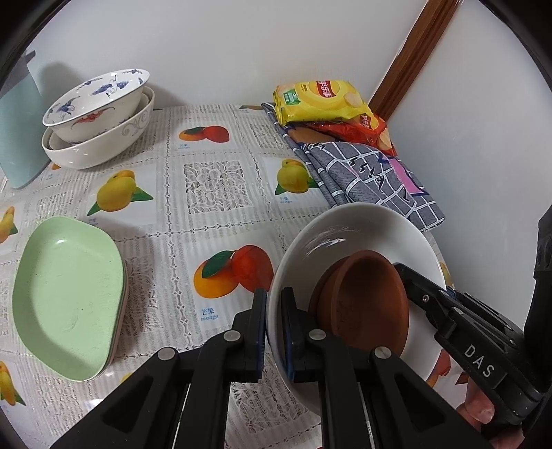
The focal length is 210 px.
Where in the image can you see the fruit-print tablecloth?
(214,180)

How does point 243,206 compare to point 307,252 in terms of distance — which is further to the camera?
point 243,206

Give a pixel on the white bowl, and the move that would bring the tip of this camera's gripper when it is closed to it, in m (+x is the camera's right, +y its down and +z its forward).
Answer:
(348, 228), offset (0.047, -0.042, -0.007)

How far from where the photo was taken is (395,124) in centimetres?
47.9

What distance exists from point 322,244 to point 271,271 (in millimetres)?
108

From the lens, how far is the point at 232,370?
0.064m

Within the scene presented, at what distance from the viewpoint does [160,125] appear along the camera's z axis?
28.7cm

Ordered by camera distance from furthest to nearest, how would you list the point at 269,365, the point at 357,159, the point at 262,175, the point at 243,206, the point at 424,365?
1. the point at 357,159
2. the point at 262,175
3. the point at 243,206
4. the point at 269,365
5. the point at 424,365

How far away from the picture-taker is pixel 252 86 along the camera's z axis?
1.194 ft

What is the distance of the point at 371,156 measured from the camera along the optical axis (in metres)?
0.321

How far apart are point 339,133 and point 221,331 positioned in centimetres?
40.0

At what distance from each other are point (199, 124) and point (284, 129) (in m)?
0.154

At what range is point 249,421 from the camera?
0.461ft

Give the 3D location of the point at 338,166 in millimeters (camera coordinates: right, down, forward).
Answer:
(91, -101, 268)

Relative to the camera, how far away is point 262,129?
34.9cm

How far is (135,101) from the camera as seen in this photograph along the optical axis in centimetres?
19.5

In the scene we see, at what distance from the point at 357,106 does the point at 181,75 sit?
13.21 inches

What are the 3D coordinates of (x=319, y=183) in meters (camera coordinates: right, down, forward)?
(0.069, -0.084, 0.301)

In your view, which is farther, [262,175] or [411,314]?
[262,175]
